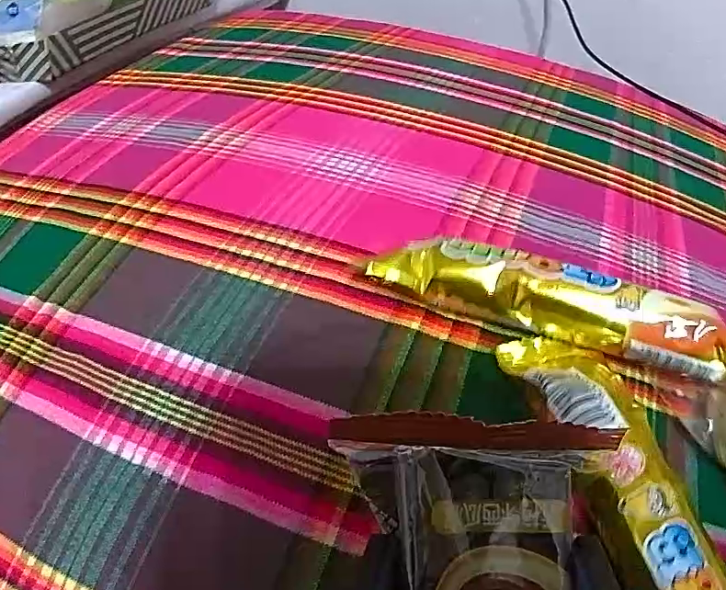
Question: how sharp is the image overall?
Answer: a bit soft and grainy

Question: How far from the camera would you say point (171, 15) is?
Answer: 48.2 centimeters

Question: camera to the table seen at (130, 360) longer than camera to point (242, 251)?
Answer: no

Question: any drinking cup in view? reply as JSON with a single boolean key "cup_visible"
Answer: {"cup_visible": false}

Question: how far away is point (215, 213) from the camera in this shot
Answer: 22.3 centimeters

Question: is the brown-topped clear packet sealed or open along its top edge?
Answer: sealed

